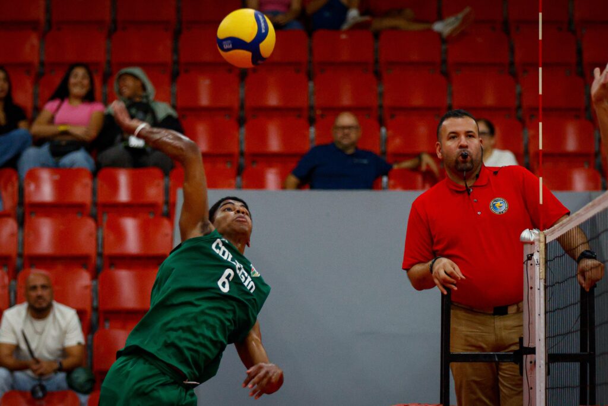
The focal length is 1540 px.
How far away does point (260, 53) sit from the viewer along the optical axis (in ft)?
34.0

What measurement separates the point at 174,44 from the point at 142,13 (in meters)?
0.59

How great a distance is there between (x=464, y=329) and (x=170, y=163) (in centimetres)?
748

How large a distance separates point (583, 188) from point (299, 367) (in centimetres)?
467

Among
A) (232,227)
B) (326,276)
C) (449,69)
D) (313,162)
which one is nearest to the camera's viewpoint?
(232,227)

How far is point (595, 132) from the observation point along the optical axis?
1644 cm

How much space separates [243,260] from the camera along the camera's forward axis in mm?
7809

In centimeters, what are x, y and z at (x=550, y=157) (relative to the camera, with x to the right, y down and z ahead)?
(256, -47, 1608)

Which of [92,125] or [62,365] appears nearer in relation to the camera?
[62,365]

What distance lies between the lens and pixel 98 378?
13.0 meters

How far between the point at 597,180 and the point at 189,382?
27.8ft

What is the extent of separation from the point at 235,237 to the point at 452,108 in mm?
8560

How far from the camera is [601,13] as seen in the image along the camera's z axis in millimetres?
18453

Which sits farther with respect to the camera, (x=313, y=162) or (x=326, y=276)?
(x=313, y=162)

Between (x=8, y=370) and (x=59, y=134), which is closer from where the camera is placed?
(x=8, y=370)

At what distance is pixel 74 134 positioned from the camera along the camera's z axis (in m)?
15.0

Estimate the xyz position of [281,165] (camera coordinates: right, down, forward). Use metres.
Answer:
(-0.23, -0.38, 15.73)

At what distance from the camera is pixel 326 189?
12.5 metres

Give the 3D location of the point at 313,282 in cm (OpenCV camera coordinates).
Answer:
(7, 58, 1138)

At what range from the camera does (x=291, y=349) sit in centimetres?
1117

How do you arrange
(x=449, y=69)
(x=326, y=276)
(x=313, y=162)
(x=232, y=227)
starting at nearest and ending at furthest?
(x=232, y=227), (x=326, y=276), (x=313, y=162), (x=449, y=69)

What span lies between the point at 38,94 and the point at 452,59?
15.4ft

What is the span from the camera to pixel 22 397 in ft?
39.6
